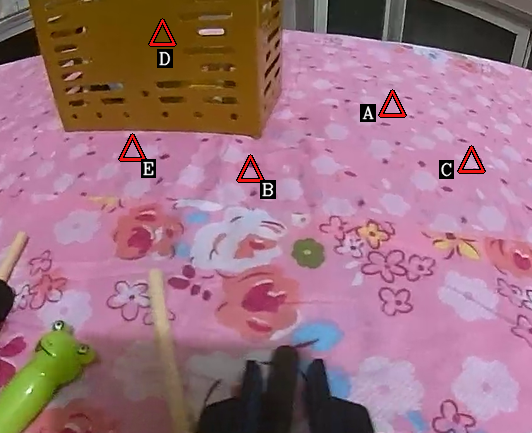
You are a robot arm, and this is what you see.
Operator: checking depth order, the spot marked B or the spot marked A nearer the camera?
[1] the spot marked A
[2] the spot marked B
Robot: 2
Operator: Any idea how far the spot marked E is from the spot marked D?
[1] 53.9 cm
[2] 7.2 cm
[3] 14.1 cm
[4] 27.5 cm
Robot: 2
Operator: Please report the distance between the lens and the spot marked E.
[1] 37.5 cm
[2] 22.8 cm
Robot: 2
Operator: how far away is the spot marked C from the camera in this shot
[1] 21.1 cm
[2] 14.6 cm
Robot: 1
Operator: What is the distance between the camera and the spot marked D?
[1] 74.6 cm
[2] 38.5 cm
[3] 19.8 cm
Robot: 3
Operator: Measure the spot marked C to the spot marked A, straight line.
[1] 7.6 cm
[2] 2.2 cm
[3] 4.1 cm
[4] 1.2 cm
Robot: 1
